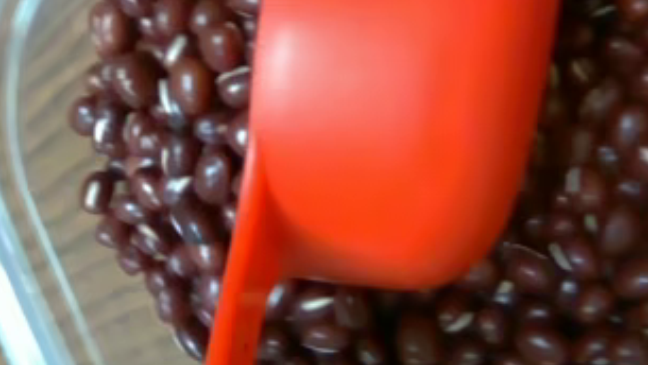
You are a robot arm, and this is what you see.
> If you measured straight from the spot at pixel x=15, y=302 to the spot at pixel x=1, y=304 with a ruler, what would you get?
0.002 metres.
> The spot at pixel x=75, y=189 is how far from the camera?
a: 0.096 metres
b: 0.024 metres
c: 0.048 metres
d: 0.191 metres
d: 0.191 metres
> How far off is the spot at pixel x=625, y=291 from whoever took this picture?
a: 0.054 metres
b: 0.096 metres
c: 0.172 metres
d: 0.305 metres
b: 0.096 metres
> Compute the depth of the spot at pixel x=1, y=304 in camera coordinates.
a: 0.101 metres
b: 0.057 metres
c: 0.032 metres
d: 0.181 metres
a: 0.101 metres
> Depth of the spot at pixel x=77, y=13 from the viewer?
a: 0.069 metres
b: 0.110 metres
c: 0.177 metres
c: 0.177 metres
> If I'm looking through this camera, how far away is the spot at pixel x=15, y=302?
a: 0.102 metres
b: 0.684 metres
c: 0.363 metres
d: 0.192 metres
a: 0.102 metres
